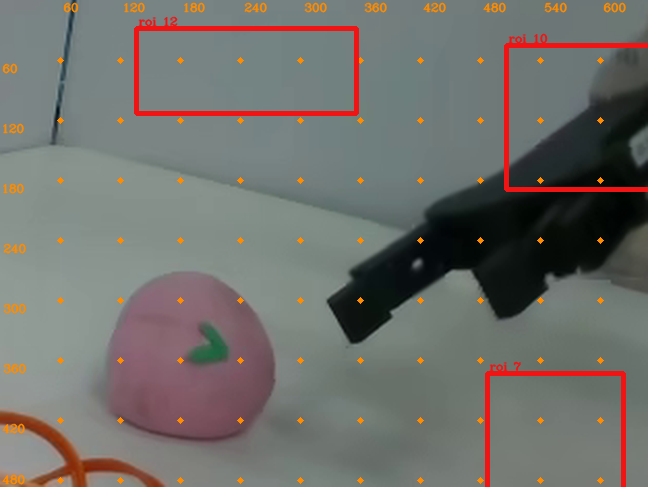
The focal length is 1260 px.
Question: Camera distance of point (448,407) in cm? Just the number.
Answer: 51.7

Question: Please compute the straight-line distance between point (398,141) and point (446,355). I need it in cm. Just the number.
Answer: 24.5

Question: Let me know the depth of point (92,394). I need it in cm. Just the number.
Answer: 45.8

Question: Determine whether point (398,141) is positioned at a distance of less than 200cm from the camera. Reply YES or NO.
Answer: YES.

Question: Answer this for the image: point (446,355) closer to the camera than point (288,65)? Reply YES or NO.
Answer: YES.

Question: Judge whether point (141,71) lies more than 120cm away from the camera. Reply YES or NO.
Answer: NO.

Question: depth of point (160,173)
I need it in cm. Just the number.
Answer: 83.4

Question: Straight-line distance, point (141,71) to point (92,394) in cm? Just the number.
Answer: 40.7

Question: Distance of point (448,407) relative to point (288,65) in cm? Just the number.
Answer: 34.3

